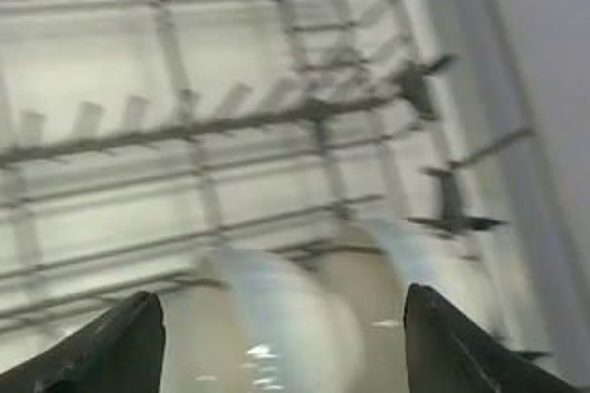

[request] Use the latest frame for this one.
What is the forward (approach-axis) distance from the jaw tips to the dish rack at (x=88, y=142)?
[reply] approx. 24 cm
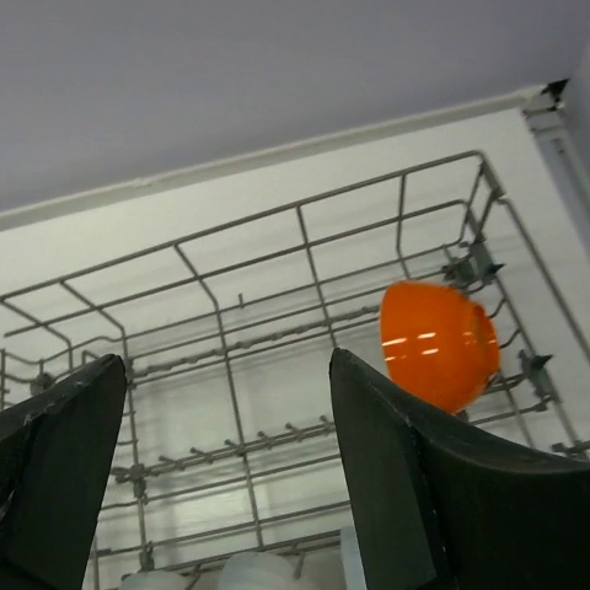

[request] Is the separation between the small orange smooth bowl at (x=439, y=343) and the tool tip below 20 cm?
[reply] no
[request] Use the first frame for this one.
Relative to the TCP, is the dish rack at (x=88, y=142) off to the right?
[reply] no
